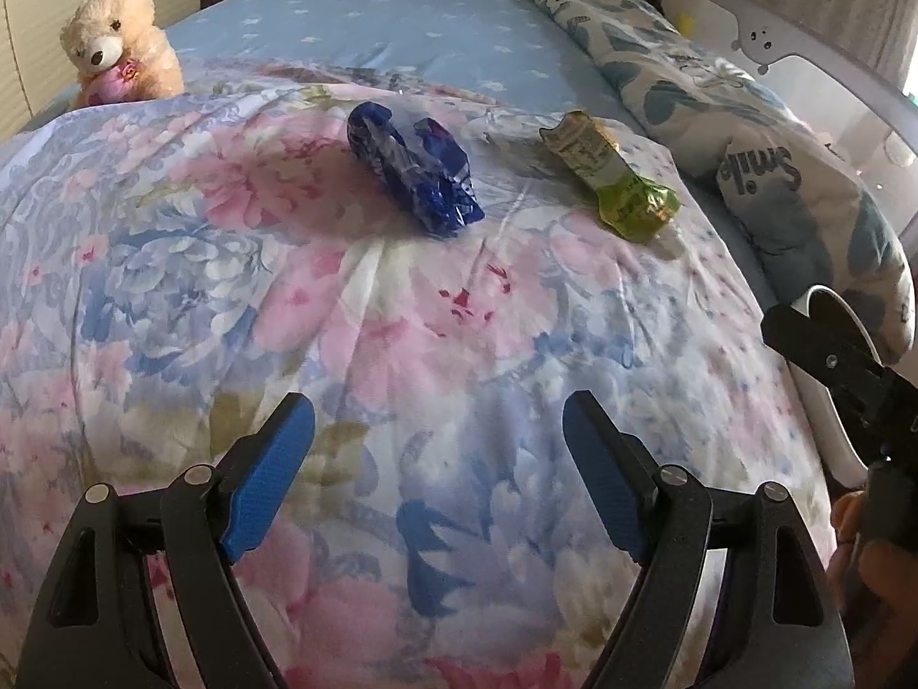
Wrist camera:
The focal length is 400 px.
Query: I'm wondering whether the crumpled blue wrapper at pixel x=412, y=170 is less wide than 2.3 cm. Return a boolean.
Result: False
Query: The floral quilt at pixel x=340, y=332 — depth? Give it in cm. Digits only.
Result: 17.9
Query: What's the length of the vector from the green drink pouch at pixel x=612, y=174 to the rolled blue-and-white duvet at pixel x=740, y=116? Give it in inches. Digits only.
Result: 14.6
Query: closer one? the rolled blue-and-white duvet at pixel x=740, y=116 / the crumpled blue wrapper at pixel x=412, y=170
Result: crumpled blue wrapper
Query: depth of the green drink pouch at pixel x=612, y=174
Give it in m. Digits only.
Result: 0.264
